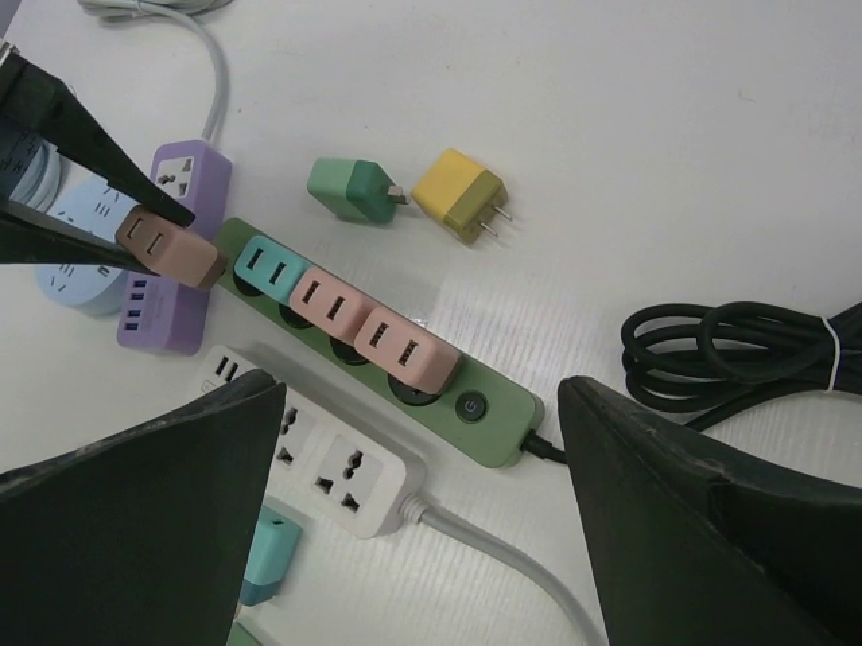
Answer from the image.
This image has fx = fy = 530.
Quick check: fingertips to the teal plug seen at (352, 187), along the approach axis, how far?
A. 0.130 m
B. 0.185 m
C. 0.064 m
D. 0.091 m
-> B
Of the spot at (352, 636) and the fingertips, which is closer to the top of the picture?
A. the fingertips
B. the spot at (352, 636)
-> A
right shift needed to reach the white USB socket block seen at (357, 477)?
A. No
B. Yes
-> A
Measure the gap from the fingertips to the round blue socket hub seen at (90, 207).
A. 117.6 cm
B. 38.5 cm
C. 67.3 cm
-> B
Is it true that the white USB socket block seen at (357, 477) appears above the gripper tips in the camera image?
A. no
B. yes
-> A
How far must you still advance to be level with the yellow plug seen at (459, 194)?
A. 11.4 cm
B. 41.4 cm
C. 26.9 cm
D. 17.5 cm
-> D
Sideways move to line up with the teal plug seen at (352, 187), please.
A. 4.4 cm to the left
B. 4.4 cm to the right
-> A
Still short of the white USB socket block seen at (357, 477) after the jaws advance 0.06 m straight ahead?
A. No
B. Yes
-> A
